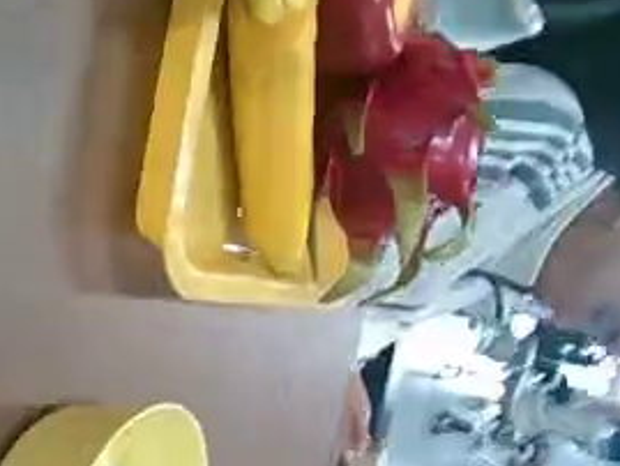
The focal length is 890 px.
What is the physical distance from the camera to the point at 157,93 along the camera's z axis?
0.383m

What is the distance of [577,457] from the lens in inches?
88.74

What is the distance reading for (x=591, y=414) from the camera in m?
6.098

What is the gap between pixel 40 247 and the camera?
0.329 m

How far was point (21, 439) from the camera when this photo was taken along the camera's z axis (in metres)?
0.323

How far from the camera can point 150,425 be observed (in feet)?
1.153

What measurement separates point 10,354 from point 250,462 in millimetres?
271

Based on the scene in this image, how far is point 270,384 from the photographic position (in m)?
0.572

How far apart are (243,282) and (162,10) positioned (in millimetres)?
130

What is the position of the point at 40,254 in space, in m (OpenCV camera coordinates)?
(-0.102, 0.008, 0.329)

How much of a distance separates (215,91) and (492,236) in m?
0.667

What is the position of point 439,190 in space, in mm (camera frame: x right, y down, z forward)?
(65, -20, 478)

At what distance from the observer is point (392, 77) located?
0.484 meters

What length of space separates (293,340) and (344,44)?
22.4cm

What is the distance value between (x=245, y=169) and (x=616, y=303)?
69.8cm

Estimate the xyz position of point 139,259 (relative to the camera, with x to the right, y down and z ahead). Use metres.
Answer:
(-0.077, 0.012, 0.398)

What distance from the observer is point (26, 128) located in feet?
1.027
